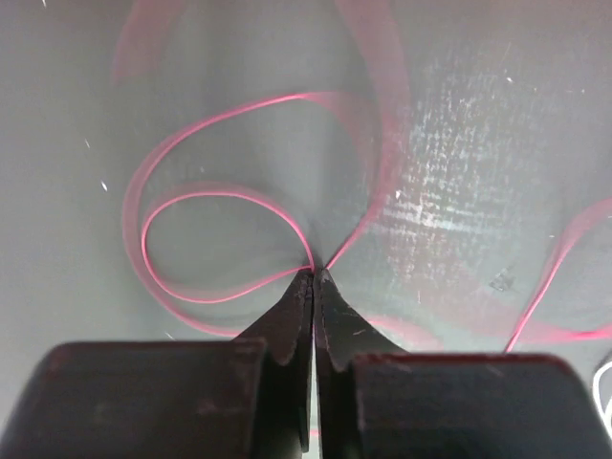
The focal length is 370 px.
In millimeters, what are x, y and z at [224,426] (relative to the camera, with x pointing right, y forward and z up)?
(-7, 30, -16)

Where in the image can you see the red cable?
[230,195]

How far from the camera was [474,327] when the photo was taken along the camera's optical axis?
0.548 ft

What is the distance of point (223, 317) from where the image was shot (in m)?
0.16

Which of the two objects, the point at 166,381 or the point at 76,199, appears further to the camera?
the point at 76,199

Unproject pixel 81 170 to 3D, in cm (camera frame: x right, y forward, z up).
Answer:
(-7.8, 12.7, 2.0)

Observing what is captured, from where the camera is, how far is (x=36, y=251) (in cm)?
13.9

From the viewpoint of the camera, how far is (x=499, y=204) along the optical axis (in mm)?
141

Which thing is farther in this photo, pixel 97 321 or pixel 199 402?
pixel 97 321

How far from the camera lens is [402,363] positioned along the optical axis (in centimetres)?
3.3

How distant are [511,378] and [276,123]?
0.353 ft

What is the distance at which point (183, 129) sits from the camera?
4.84 inches

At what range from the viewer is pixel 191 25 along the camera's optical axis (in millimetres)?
110

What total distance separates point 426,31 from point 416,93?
1.8cm

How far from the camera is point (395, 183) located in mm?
135

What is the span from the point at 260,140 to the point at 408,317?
9.8 cm

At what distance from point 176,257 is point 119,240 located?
22 millimetres

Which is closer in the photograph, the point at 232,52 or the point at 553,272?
the point at 232,52
